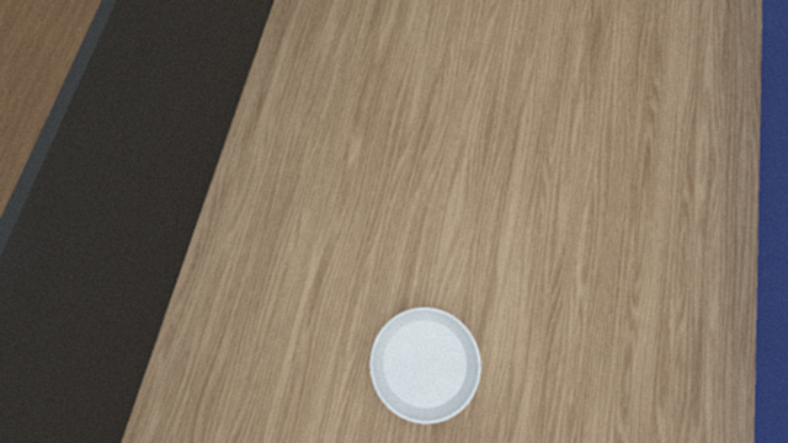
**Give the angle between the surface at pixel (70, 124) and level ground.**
90°.

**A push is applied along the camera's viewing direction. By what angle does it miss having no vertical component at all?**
75°.

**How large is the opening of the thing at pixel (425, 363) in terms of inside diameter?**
19.0 centimeters.

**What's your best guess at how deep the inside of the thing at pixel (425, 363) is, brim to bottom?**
1.9 centimeters.

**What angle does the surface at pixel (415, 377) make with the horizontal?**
0°.

